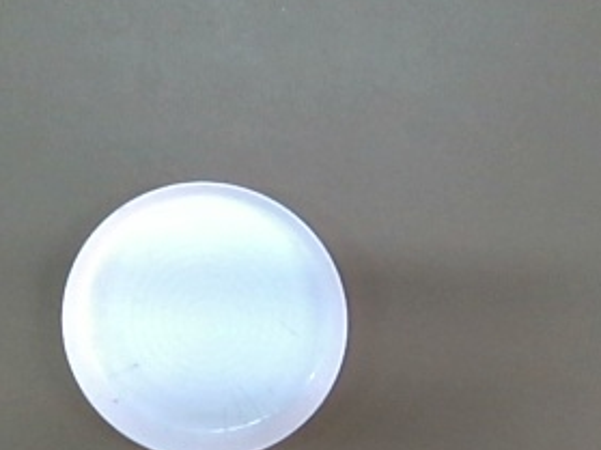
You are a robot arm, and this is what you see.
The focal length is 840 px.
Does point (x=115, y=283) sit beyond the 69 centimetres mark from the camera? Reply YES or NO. NO
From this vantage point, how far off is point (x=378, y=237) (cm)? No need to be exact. 55
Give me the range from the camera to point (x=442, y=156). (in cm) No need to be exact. 55
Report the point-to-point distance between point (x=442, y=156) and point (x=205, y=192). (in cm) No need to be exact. 15
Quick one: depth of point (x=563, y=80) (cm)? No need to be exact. 55
